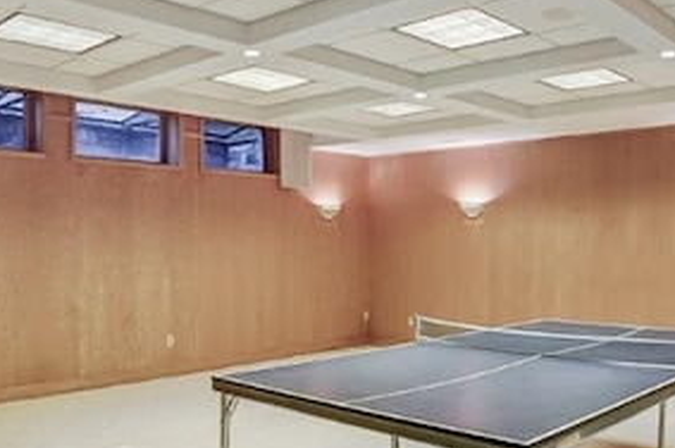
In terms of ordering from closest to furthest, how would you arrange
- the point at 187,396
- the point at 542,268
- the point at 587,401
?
the point at 587,401, the point at 187,396, the point at 542,268

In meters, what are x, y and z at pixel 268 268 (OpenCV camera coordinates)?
(-0.76, 0.54, 8.65)

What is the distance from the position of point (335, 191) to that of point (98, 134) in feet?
9.92

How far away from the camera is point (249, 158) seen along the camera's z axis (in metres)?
8.67

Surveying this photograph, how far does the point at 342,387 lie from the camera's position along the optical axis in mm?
3056

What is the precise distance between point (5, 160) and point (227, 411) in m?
4.47

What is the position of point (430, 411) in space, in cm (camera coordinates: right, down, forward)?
(35, 69, 257)

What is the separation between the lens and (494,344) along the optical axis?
4.35 m

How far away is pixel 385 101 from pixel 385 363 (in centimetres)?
324

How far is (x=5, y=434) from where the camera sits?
18.1ft

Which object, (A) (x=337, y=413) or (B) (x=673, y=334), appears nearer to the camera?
(A) (x=337, y=413)

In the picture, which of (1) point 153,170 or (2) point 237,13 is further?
(1) point 153,170

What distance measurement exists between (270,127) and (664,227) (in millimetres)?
4446

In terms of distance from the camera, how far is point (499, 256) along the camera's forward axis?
326 inches

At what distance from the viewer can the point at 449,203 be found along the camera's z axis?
29.2 feet

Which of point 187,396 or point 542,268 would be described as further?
point 542,268

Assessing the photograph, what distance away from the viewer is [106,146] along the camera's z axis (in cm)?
747

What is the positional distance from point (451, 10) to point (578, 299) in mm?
4403

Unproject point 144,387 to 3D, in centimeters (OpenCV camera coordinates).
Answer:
(-180, 158, 714)

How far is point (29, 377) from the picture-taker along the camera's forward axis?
681cm

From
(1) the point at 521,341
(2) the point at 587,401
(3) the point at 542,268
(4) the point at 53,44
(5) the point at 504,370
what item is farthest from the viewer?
(3) the point at 542,268

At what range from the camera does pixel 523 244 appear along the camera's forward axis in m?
8.02

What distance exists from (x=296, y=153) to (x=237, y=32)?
13.2 feet
